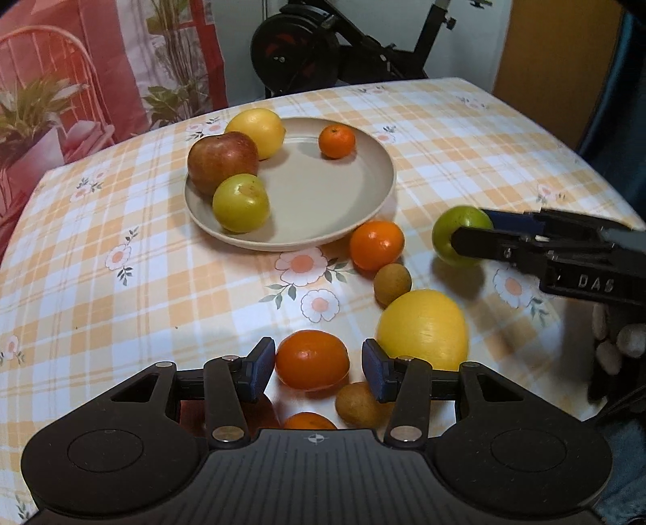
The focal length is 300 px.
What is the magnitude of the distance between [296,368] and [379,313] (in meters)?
0.084

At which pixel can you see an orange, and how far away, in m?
[376,245], 0.207 m

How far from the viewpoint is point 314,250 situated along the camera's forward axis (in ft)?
0.791

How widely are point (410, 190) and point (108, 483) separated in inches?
11.96

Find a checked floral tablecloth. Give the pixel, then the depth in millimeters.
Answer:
(120, 283), 228 millimeters

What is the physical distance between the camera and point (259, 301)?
0.216m

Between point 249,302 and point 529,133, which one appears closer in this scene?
point 249,302

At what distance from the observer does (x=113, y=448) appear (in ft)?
0.152

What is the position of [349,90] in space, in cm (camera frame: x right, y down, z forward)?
(5.5, -30.4, 43.6)

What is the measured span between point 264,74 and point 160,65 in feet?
2.657

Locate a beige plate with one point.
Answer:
(324, 209)

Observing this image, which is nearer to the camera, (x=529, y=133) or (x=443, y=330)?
(x=443, y=330)

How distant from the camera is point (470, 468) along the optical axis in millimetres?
45

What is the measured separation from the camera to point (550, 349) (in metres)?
0.181

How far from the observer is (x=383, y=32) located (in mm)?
1061

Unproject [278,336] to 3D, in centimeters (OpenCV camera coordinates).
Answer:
(-2.6, 4.2, 20.1)

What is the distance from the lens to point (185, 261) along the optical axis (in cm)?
23.9

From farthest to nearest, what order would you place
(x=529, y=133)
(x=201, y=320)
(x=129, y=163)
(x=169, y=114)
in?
1. (x=169, y=114)
2. (x=529, y=133)
3. (x=129, y=163)
4. (x=201, y=320)

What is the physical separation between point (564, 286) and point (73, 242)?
1.403 ft

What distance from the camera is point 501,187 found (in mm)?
286
